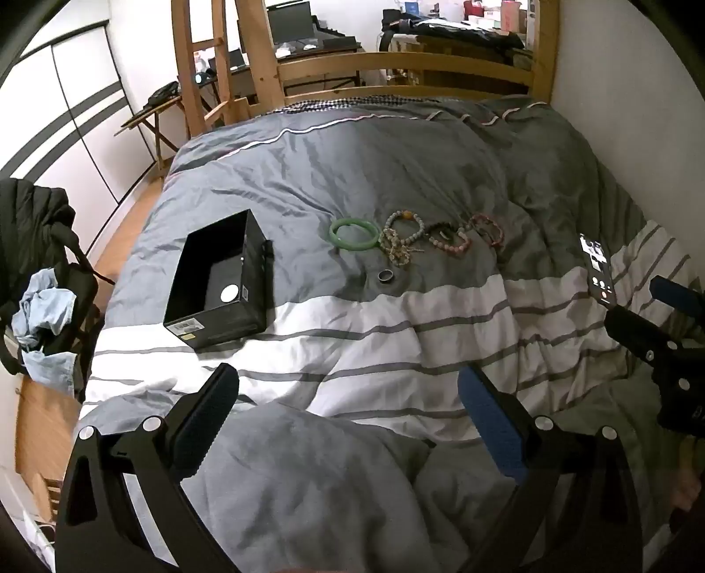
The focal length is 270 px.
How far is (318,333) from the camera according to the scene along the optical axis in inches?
12.18

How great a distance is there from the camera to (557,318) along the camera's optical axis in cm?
30.2

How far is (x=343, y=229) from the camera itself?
406mm

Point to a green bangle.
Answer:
[355, 234]

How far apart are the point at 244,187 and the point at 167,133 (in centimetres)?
232.3

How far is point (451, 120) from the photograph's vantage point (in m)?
0.540

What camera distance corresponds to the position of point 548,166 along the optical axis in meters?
0.400

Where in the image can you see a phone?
[598, 270]

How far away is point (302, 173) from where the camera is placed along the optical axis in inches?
18.93

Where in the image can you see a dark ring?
(386, 277)

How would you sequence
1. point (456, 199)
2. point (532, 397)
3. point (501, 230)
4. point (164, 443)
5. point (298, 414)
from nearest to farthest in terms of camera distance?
point (164, 443), point (298, 414), point (532, 397), point (501, 230), point (456, 199)

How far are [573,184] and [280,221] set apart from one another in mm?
571

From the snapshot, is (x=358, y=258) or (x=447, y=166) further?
(x=447, y=166)

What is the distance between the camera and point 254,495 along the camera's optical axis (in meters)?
0.133

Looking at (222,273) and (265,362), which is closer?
(265,362)

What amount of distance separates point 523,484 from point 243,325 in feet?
1.009

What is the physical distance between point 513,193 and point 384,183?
25.1cm

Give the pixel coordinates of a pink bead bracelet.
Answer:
(450, 241)

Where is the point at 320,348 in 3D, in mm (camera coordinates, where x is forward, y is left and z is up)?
(301, 34, -61)

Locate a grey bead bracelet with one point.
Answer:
(404, 227)

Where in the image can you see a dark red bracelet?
(487, 228)

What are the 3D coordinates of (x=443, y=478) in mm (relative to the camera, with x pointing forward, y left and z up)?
(165, -72, -142)

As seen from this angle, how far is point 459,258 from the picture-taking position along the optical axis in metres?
0.369
